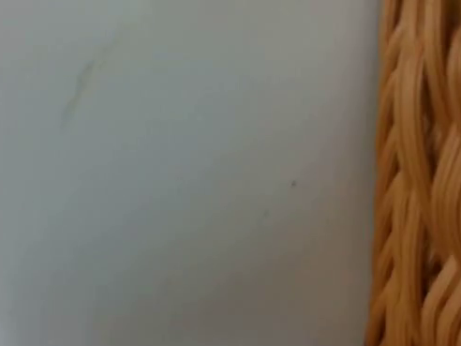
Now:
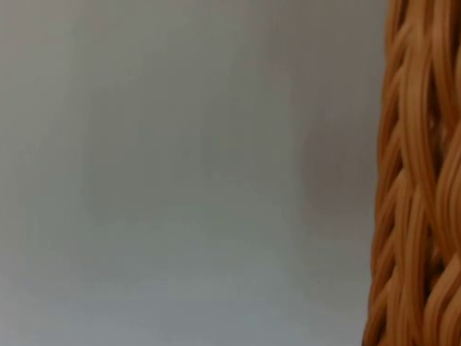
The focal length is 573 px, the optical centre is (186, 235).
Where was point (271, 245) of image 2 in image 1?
out of view
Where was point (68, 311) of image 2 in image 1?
out of view
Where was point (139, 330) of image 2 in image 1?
out of view
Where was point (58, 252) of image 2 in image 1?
out of view
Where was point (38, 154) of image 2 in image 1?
out of view
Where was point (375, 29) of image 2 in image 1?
out of view
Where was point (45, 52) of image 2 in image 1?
out of view
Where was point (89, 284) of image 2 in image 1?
out of view
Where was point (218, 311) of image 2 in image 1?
out of view
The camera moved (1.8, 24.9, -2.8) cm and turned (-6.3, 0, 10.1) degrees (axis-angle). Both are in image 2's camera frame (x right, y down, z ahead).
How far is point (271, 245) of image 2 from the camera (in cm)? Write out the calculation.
Same point in image 1: out of view, so can't triangulate
Estimated depth ≈ 25.1 cm
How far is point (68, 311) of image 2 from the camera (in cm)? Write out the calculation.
Same point in image 1: out of view, so can't triangulate
Estimated depth ≈ 22.0 cm
